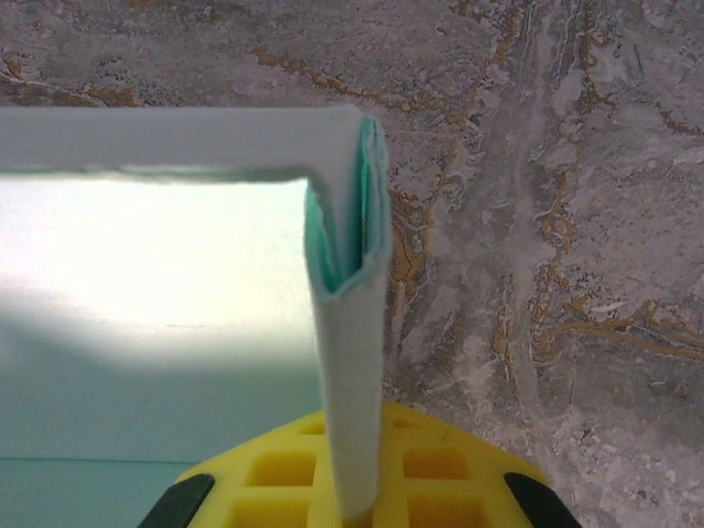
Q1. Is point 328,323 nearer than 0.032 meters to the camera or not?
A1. No.

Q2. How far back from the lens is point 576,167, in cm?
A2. 14 centimeters from the camera.

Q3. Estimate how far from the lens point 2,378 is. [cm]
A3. Depth: 12 centimeters.

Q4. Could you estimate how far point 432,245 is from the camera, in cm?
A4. Its depth is about 13 centimeters.

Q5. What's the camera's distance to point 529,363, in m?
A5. The depth is 0.13 meters.

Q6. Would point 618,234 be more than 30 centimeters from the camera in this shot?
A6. No.

